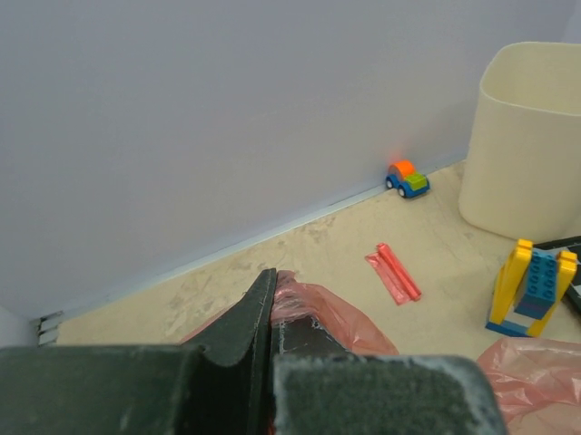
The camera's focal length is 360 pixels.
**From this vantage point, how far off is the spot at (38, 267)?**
Roughly 611 mm from the viewpoint.

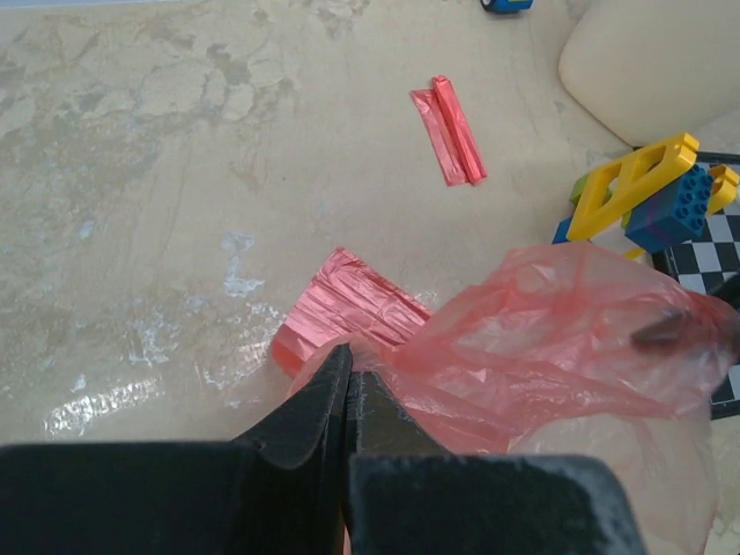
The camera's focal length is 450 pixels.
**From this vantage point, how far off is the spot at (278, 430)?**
Roughly 80 mm from the viewpoint.

